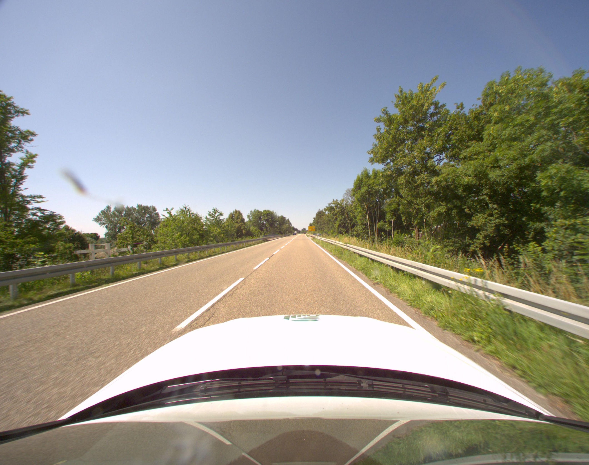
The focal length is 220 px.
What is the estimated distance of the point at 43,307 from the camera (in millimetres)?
4771

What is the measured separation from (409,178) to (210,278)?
12.2 metres

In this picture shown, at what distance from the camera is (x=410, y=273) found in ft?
19.1

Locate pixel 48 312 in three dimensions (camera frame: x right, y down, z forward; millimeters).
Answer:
(-5041, 1621, 4451)

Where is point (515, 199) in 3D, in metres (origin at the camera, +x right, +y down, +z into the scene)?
(11.76, -1.69, 11.96)

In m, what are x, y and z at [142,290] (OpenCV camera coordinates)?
(-4.27, 1.61, 6.03)

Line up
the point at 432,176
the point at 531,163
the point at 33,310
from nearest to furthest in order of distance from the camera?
the point at 33,310, the point at 531,163, the point at 432,176

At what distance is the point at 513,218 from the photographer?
36.0 ft

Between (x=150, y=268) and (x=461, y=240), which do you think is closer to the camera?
(x=150, y=268)

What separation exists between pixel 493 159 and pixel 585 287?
5091 millimetres

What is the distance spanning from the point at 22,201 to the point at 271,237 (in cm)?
4111

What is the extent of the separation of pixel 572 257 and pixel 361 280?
433 cm

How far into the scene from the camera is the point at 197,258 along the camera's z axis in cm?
1362

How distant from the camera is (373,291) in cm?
552

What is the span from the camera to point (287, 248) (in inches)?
805

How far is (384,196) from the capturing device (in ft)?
86.5

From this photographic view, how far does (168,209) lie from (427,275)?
878 inches

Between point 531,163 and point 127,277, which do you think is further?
point 531,163

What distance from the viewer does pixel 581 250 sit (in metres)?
3.93

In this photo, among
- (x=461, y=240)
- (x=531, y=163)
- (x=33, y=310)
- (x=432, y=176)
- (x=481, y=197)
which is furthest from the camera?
(x=432, y=176)

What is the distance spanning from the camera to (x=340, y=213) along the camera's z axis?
35.5m

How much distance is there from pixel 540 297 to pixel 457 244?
1125cm

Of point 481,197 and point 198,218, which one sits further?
point 198,218
